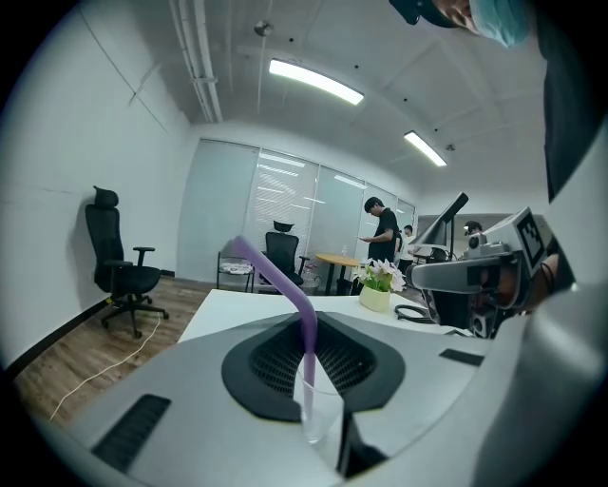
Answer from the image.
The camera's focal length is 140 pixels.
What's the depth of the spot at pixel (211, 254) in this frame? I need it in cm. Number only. 206
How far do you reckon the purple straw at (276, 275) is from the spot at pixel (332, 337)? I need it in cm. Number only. 5
